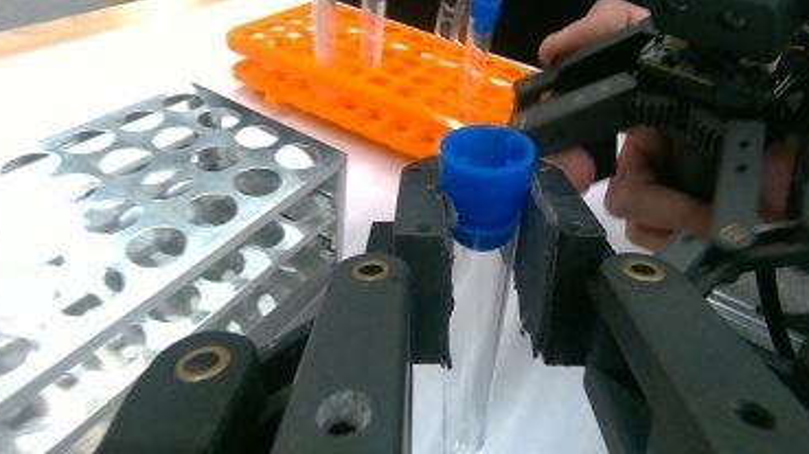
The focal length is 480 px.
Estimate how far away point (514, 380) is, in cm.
22.3
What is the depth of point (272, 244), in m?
0.200
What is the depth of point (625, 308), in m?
0.065
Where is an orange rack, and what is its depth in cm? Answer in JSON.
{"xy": [395, 101], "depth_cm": 31.5}
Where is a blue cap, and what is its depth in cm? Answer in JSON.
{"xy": [485, 152], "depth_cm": 11.3}
